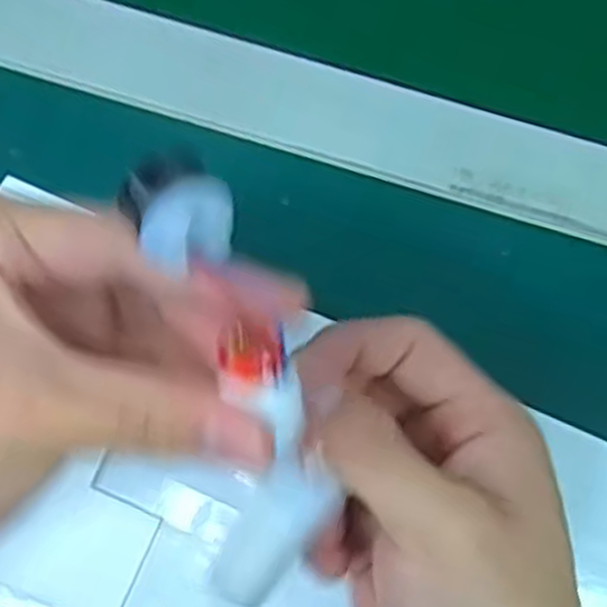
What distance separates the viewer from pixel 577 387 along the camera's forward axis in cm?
32.5

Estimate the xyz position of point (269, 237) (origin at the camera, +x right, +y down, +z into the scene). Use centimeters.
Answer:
(-1.4, -2.7, 34.4)

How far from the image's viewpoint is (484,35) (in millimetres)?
1141

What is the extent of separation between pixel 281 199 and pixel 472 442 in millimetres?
151

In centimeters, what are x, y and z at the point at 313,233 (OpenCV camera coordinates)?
(0.4, -2.8, 34.6)

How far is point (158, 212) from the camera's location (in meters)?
0.175

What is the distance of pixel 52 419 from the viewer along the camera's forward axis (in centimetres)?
18.4

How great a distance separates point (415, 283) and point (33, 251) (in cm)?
18.1

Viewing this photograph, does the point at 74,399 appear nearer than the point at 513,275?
Yes

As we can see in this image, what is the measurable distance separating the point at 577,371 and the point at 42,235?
217mm

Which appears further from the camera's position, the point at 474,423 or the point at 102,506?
the point at 102,506

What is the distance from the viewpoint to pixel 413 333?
0.796 ft

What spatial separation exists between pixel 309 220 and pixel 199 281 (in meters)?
0.162

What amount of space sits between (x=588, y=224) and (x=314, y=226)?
11.3 centimetres

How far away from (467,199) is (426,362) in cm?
12.1

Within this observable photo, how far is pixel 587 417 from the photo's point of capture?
321 mm

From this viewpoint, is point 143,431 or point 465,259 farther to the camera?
point 465,259

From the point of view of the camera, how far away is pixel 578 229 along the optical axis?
1.125ft

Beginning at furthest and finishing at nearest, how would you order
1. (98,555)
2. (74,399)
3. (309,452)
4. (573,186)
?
(573,186) → (98,555) → (309,452) → (74,399)

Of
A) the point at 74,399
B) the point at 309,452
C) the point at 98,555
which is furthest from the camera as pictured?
the point at 98,555

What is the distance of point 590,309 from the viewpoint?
0.333 metres

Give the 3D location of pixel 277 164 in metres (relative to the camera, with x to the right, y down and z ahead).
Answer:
(-0.011, -0.057, 0.348)

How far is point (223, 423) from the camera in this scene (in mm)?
187
